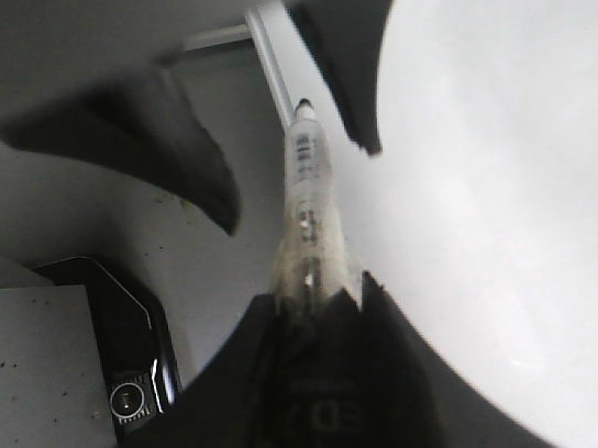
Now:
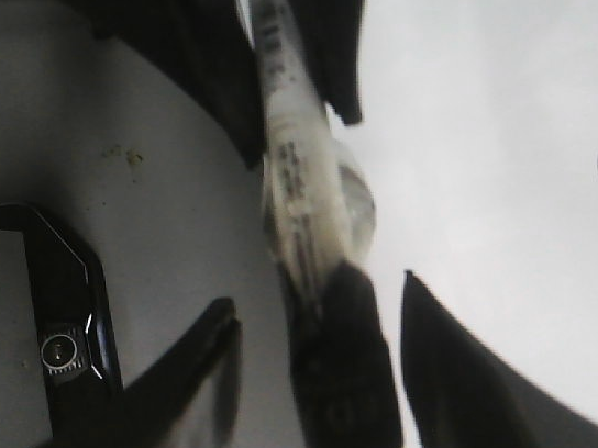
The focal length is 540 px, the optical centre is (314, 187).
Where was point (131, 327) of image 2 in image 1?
[196, 370]
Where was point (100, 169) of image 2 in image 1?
[155, 214]
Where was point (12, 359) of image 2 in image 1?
[82, 413]
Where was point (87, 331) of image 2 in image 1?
[153, 377]
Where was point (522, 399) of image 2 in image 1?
on the gripper
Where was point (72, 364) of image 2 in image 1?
[140, 411]
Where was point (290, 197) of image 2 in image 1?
moved
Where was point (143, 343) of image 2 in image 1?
hidden
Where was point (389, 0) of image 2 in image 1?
[416, 25]
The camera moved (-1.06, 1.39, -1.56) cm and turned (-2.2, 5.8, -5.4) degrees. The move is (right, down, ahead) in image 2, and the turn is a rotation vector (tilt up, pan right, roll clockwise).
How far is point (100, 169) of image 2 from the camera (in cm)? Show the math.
In image 1: (155, 214)
Lens distortion: small
With the camera's turn undone = (155, 214) rotated by (2.2, -5.8, 5.4) degrees = (93, 176)
Shift in x = 93 − 100 = -7 px, too small to triangulate
Depth by eye ≈ 107.8 cm
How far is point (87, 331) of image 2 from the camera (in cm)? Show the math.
In image 1: (153, 377)
Lens distortion: small
With the camera's turn undone = (153, 377) rotated by (2.2, -5.8, 5.4) degrees = (77, 342)
Shift in y = 342 − 331 = 11 px
Pixels from centre = 342 − 187 = 155 px
Depth = (focal length × move down − pixels from centre × move ahead) ÷ shift = (540 × 1.39 − 155 × (-1.56)) ÷ 11 = (750.6 − (-241.8)) ÷ 11 = 992.4 ÷ 11 = 90.2 cm
